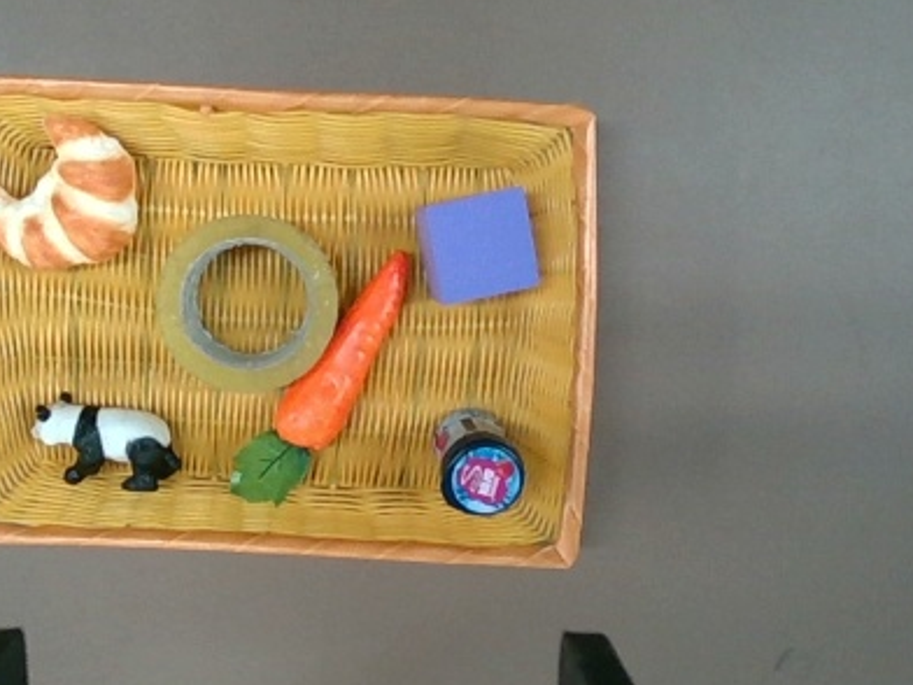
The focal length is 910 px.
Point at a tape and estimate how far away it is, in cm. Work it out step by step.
Position in the image: (227, 369)
Edge pixels: (157, 304), (336, 304)
Size in the image = 336 - 157 = 179 px
True size ≈ 11.0 cm
Distance = focal length × true size / size in the image = 910 × 11.0 / 179 = 55.9 cm
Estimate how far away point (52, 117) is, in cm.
54.6
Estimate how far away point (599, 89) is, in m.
0.592
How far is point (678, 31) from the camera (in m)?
0.588
